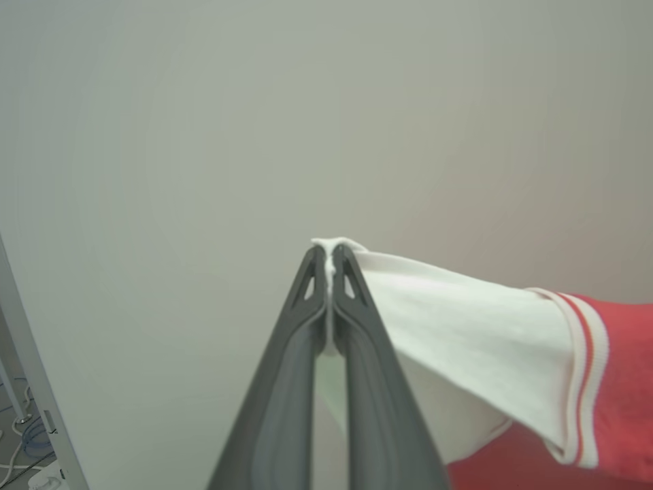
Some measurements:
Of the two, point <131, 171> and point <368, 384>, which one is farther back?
point <131, 171>
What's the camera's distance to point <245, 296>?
about 0.315 m
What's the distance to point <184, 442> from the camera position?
about 0.364 m
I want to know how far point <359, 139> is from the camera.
about 0.271 m
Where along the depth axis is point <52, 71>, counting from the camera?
about 0.244 m
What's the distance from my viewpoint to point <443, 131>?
about 0.271 m
